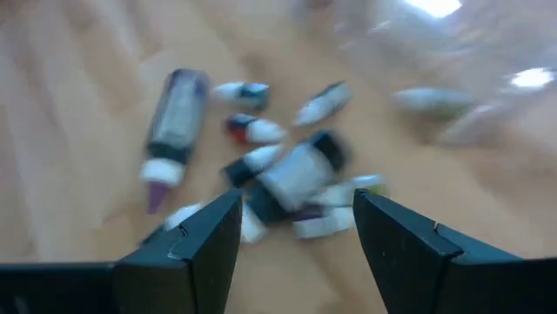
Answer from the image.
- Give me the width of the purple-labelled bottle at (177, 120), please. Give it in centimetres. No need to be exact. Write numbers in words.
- Three centimetres.
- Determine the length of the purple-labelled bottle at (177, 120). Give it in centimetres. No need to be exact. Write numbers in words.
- Twelve centimetres.
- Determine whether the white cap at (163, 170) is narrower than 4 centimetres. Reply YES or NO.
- YES.
